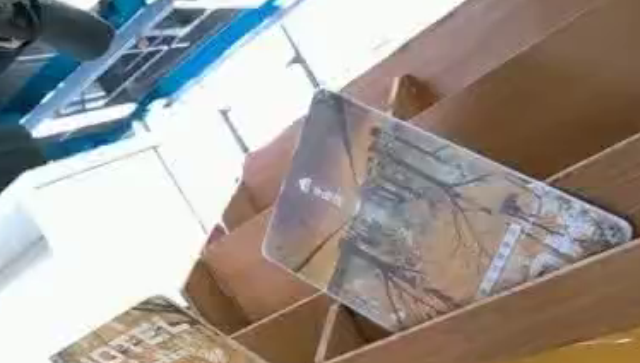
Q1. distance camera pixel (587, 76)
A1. approx. 23.8 cm

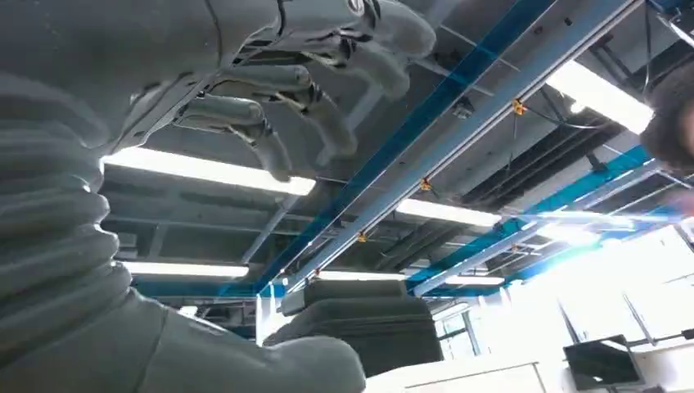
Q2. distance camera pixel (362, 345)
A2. approx. 44.1 cm

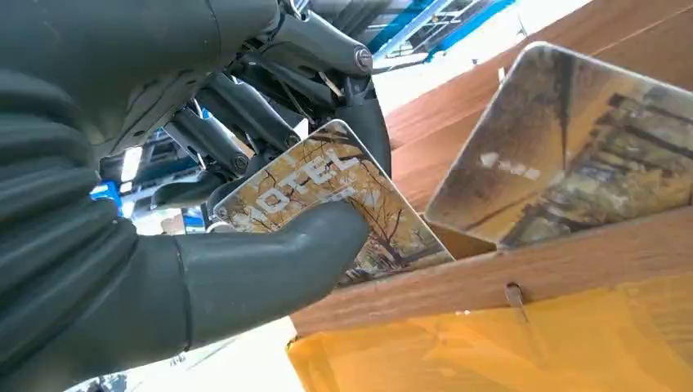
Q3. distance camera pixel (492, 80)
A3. approx. 22.0 cm

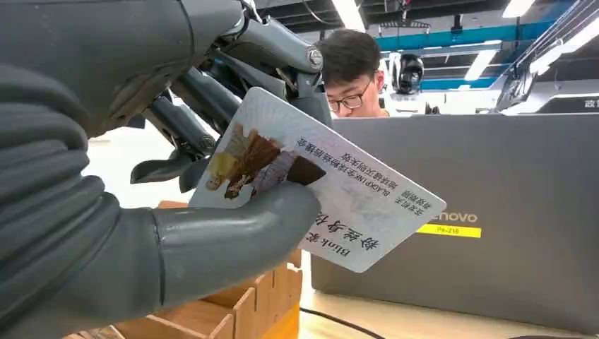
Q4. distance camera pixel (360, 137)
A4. approx. 37.7 cm

